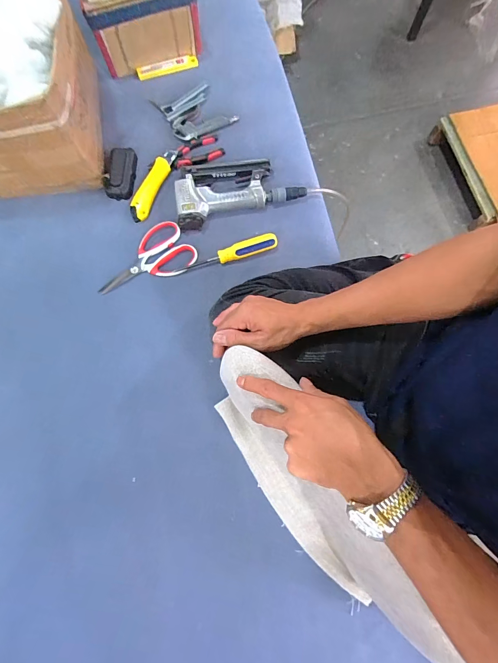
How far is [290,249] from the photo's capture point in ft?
2.087

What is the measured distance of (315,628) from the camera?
0.500 metres

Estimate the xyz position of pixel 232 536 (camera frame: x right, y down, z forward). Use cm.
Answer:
(-2.7, 33.7, 53.7)

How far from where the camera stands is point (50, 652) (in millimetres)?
484

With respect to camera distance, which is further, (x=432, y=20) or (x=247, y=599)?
(x=432, y=20)

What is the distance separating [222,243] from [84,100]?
346 mm

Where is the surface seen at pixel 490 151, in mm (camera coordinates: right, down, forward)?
(1064, -794, 1441)

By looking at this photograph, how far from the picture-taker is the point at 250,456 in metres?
0.535

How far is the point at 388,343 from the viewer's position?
17.18 inches

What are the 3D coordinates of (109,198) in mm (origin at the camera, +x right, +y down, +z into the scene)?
(-276, -264, 649)

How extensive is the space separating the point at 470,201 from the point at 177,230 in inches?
60.56

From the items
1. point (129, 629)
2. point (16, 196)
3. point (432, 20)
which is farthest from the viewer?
point (432, 20)

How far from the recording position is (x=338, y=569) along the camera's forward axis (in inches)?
19.69

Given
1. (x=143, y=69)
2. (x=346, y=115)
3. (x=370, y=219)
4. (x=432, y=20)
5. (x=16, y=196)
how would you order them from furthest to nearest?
(x=432, y=20), (x=346, y=115), (x=370, y=219), (x=143, y=69), (x=16, y=196)

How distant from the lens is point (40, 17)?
18.99 inches

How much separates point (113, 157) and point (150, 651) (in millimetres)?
857

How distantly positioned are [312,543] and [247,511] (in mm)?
112

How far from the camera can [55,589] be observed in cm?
51.3

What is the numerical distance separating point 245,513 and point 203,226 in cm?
52.5

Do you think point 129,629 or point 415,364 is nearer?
point 415,364

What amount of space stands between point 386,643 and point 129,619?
39.0 centimetres

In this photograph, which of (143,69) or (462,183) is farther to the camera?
(462,183)

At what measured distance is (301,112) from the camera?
1.660 meters
